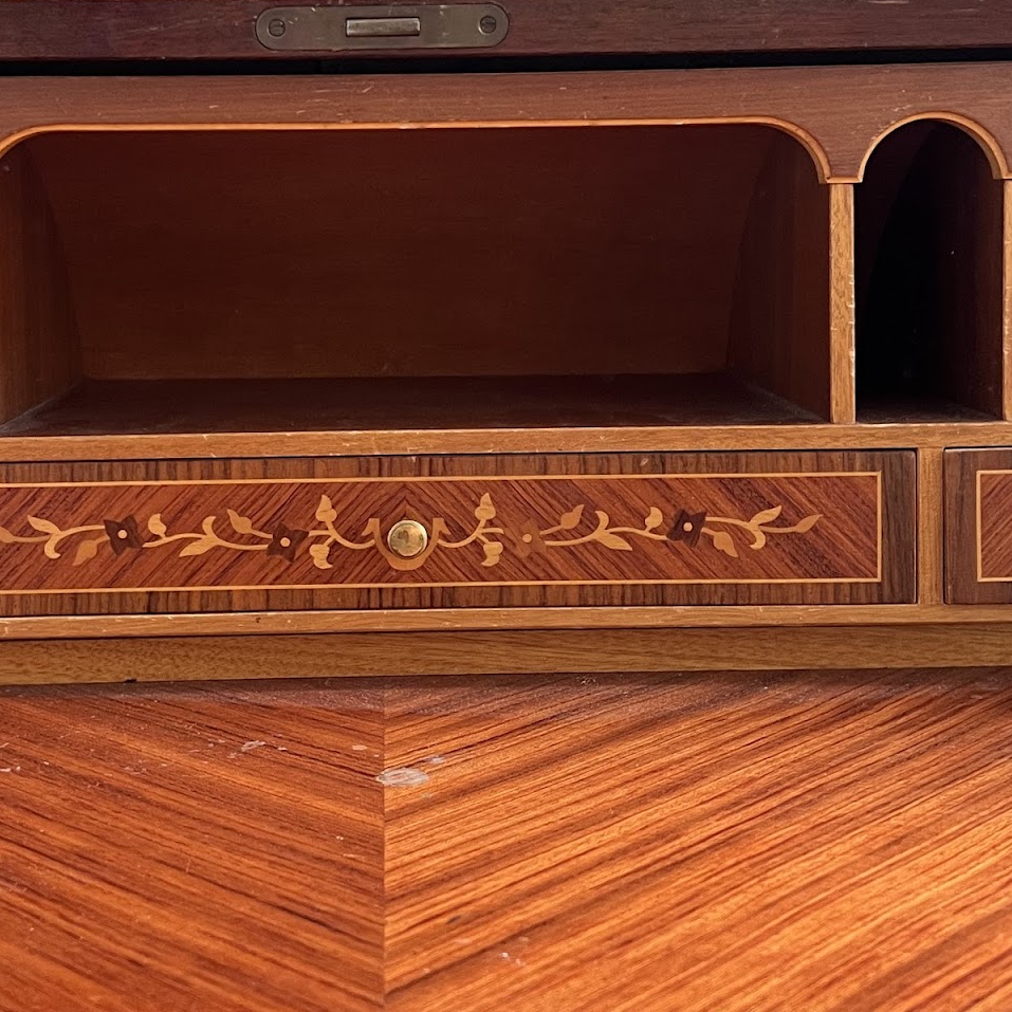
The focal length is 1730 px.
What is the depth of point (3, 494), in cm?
49.3
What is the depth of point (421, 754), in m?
0.459
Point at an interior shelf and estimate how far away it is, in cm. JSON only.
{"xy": [403, 280], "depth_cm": 64.7}
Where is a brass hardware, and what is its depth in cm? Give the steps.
Position in the image: (382, 26)
Edge pixels: (254, 30), (509, 24)
Apparent size = √((509 - 254)² + (30 - 24)²) = 255 px
True size ≈ 7.2 cm
Depth = focal length × true size / apparent size = 1730 × 7.2 / 255 = 48.8 cm
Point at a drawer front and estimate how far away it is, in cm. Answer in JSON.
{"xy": [408, 534], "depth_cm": 49.4}
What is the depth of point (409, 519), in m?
0.496
